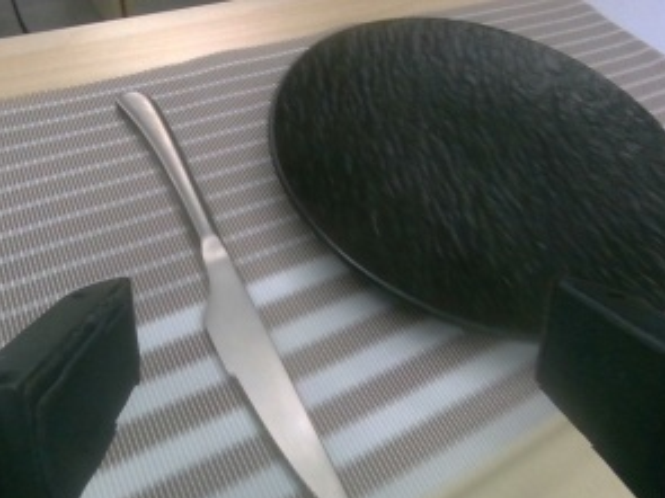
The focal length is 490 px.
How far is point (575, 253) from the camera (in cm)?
21.8
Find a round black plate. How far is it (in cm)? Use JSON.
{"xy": [488, 158], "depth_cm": 24.7}
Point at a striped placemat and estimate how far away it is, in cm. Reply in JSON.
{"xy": [34, 192], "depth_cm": 21.6}
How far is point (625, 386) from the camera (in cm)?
7.5
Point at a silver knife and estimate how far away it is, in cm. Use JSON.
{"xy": [246, 323], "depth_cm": 19.1}
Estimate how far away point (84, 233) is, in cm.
20.8
